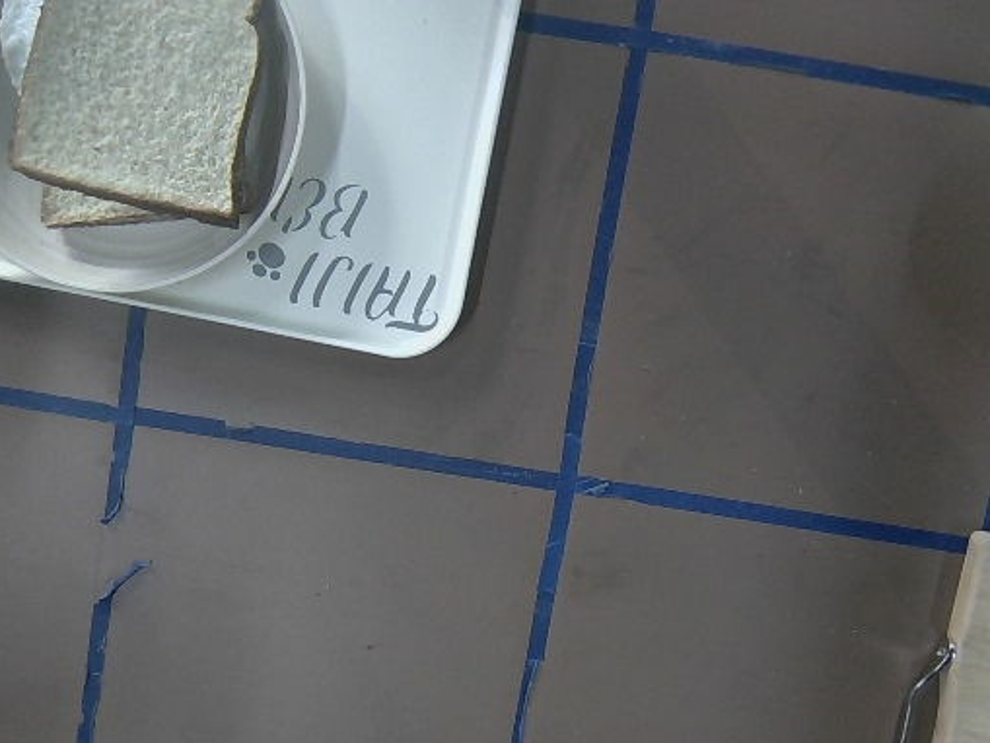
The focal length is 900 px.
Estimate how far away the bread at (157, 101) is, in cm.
41.4
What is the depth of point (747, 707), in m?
0.509
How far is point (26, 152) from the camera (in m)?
0.427
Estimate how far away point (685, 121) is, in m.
0.478
